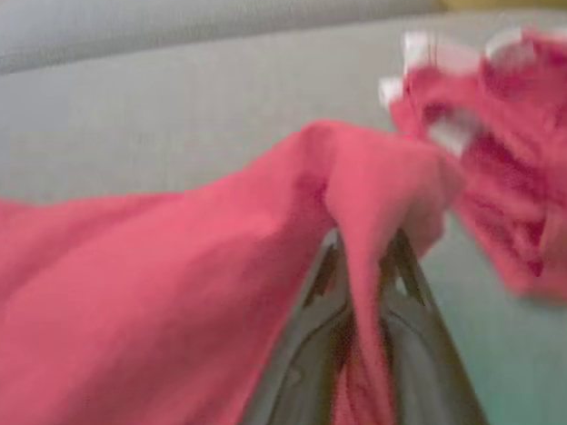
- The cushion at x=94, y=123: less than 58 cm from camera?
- yep
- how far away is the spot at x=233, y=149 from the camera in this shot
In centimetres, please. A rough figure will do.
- approx. 23 cm
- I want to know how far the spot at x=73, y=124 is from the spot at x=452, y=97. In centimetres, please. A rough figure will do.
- approx. 21 cm
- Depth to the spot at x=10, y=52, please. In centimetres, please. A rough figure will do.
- approx. 52 cm
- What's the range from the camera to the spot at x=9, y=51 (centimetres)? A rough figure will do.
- approx. 53 cm
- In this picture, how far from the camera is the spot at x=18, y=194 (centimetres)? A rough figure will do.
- approx. 23 cm
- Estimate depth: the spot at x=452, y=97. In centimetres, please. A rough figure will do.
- approx. 19 cm
